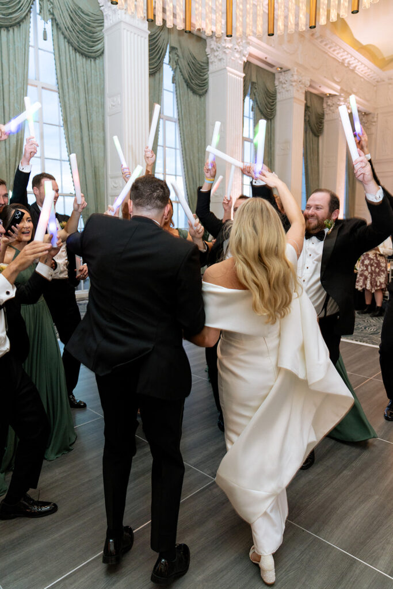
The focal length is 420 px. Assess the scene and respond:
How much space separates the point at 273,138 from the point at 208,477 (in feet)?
31.6

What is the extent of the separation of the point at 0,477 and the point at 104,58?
666 centimetres

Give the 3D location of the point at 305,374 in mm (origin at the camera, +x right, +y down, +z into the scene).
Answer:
(430, 317, 1666)

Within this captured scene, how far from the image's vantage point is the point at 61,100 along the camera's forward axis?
6.32 m

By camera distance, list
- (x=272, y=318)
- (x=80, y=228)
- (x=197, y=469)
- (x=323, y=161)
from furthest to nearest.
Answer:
(x=323, y=161) > (x=80, y=228) > (x=197, y=469) > (x=272, y=318)

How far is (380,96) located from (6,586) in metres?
15.8

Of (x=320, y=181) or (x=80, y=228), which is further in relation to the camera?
(x=320, y=181)

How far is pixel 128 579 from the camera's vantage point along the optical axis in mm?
1628

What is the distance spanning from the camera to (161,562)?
1.58 m

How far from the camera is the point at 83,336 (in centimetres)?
159

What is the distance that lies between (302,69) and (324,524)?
10.8 meters

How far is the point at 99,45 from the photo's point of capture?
673cm

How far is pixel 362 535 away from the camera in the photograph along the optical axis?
1.88m

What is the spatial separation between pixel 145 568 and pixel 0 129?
7.24ft

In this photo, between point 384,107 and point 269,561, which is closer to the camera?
point 269,561

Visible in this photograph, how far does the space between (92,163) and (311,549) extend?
6.34 m

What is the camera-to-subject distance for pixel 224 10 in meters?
8.26

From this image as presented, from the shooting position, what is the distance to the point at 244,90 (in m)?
9.35

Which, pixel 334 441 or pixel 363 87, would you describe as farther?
pixel 363 87

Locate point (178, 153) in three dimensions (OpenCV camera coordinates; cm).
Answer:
(-37, -291, 873)

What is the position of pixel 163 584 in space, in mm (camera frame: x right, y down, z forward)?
(-124, 1077, 1566)

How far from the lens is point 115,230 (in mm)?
1453

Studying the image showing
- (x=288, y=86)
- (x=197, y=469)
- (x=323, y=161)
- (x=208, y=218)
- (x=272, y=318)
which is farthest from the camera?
(x=323, y=161)
